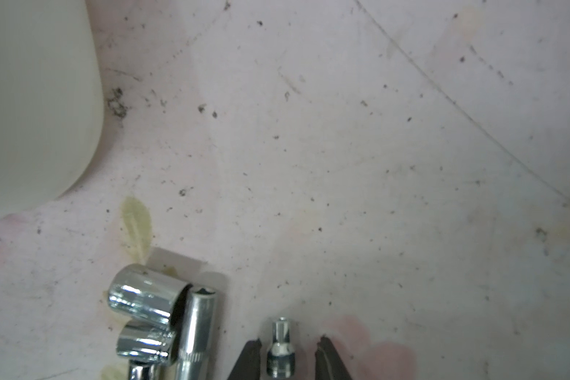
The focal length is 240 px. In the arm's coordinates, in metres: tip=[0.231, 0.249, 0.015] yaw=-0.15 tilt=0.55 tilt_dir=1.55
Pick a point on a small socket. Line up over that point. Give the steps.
Small socket: pixel (280, 351)
Spot straight below the gripper: (286, 352)
Offset right in the image ≈ -0.002 m
Offset up in the image ≈ 0.001 m
Image right, in the arm's axes = (cos(yaw), sin(yaw)) = (cos(-0.15), sin(-0.15)) = (0.989, -0.149)
Image up, in the arm's axes = (-sin(yaw), cos(yaw)) = (0.149, 0.989)
Move = offset right · image right + offset up · image up = -0.002 · (0.989, -0.149) + 0.001 · (0.149, 0.989) = (-0.002, 0.001) m
New position = tip + move = (0.231, 0.249) + (-0.002, 0.001) = (0.229, 0.250) m
Length of the move = √((-0.002)² + 0.001²) = 0.002 m
Lined up to begin with (within 0.02 m)? 0.002 < 0.02, so yes
